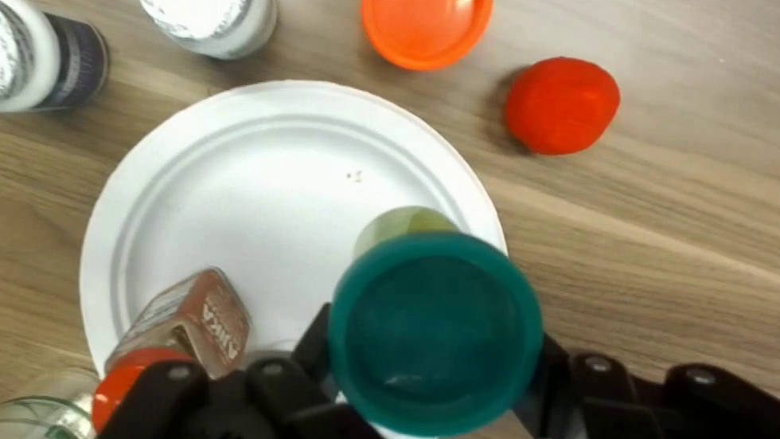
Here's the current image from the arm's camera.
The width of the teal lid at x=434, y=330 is 2.1 inches.
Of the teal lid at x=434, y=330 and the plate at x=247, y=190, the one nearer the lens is the teal lid.
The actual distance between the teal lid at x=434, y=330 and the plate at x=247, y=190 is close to 6.7 inches.
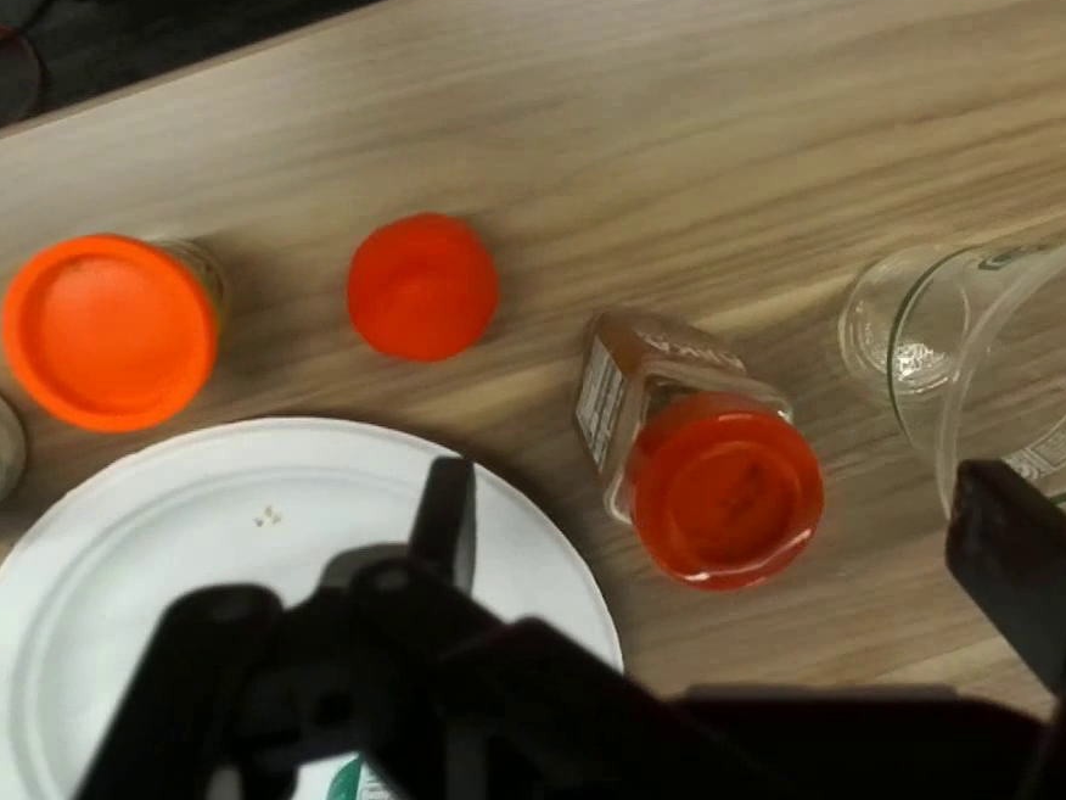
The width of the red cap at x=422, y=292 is 1.7 inches.
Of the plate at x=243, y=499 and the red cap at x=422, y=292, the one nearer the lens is the red cap.
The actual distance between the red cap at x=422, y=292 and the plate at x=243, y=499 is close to 4.3 inches.
